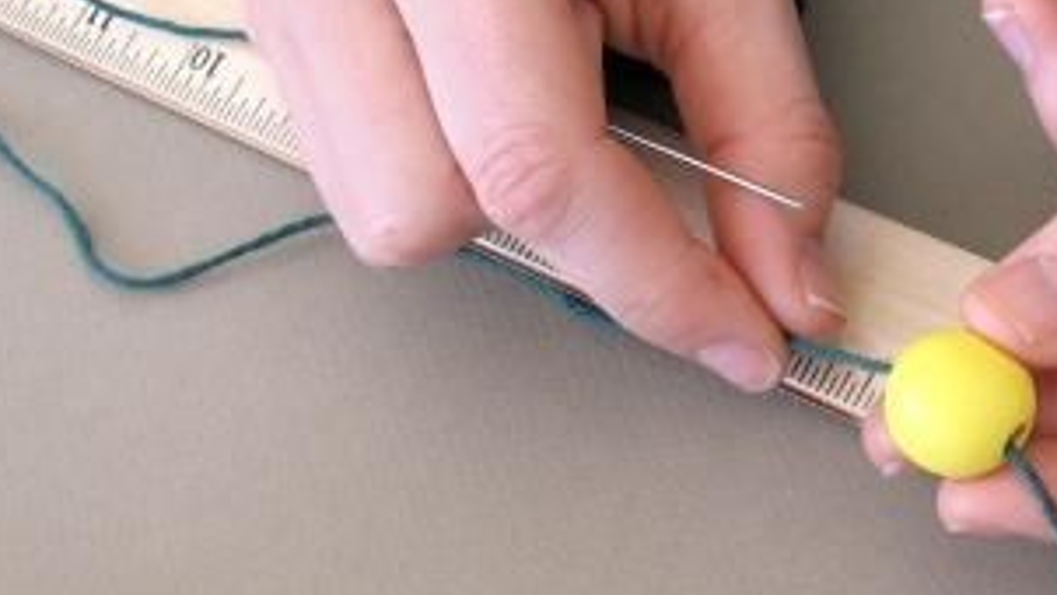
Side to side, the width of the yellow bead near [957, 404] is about 25 mm.
